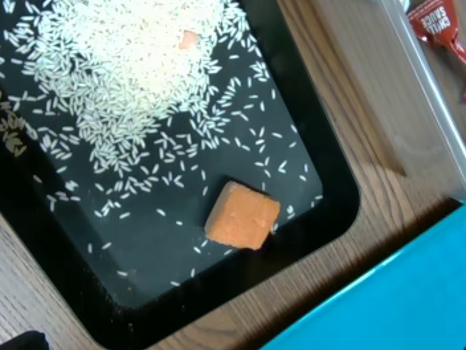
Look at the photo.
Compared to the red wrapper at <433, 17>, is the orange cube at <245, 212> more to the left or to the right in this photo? Left.
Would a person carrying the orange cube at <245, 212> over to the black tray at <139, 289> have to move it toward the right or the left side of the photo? Left.
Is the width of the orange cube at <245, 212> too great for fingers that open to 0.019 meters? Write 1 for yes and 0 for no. 1
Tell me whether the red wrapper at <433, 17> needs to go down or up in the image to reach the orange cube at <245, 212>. Down.
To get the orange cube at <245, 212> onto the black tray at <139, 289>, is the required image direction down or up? Down.
